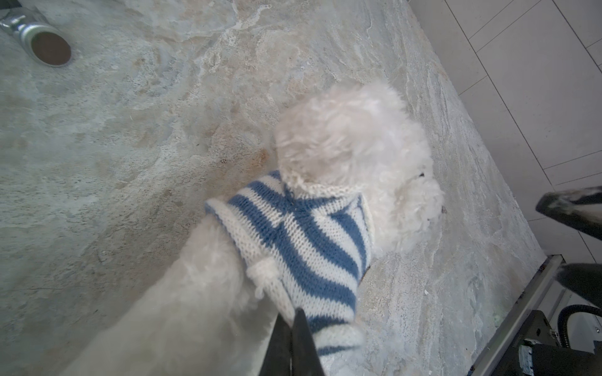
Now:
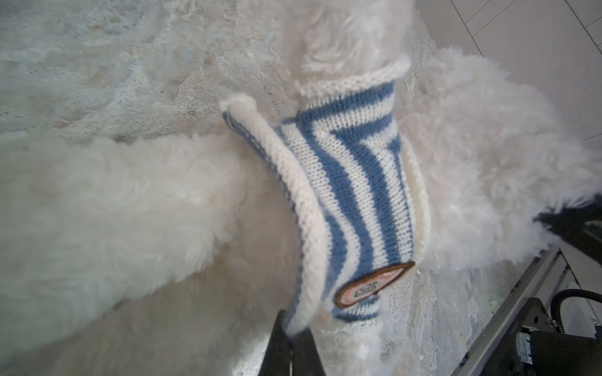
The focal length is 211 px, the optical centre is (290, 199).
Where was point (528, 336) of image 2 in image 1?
[530, 349]
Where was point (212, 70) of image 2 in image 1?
[238, 118]
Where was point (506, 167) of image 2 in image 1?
moved
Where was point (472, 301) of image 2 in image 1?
[476, 316]
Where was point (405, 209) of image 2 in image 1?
moved
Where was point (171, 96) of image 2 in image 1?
[206, 148]
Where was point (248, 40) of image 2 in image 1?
[267, 84]
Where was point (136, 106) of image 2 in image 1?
[178, 161]
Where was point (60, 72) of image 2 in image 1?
[116, 137]
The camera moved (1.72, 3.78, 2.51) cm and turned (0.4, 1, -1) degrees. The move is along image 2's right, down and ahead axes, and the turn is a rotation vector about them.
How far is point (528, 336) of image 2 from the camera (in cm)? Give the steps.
Same point in image 1: (530, 349)
Lens distortion: small, but non-square pixels can throw off triangulation
Depth by eye ≈ 27.9 cm
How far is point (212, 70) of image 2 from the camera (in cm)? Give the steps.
Same point in image 1: (238, 118)
Lens distortion: small, but non-square pixels can throw off triangulation
Depth by eye ≈ 21.6 cm
